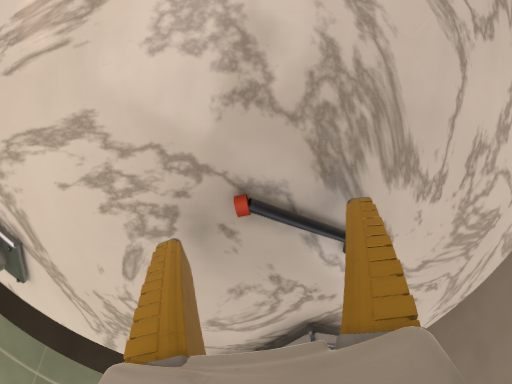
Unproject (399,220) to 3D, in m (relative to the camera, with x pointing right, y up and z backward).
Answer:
(0.155, -0.031, -0.217)

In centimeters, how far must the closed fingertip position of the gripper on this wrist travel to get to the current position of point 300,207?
5.1

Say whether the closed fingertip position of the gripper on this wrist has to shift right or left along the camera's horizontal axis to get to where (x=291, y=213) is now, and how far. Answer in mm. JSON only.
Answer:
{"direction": "right", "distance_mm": 23}

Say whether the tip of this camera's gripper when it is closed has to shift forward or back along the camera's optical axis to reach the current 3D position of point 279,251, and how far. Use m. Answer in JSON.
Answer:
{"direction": "forward", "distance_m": 0.061}

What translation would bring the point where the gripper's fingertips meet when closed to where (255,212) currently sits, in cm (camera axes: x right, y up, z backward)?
(-0.7, 1.7, -1.7)

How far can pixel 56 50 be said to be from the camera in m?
0.11

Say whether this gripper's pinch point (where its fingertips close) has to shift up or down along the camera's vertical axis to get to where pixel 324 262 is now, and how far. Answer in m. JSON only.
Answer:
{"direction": "down", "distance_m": 0.045}

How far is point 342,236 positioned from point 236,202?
10.6 centimetres

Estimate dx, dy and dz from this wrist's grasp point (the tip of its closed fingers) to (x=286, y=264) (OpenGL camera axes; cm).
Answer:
(2.6, -4.4, -7.2)

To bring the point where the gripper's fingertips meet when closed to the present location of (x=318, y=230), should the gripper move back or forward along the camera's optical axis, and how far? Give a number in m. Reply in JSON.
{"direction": "forward", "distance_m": 0.033}

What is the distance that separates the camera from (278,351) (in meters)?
0.05

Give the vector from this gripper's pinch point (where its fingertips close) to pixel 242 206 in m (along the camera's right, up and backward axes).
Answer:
(-0.017, 0.022, -0.011)

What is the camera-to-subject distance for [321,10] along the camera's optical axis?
12.0 cm

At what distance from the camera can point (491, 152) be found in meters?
0.18

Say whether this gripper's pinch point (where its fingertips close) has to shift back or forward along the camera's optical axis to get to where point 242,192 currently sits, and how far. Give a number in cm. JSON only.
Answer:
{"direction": "forward", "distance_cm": 2.4}

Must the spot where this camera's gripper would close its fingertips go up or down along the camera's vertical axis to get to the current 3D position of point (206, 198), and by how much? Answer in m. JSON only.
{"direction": "up", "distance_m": 0.028}

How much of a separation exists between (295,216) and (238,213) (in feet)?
0.16

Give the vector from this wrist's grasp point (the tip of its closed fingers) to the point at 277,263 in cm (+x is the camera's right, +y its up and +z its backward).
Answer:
(1.6, -4.2, -7.0)

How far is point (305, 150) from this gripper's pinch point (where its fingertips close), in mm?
72
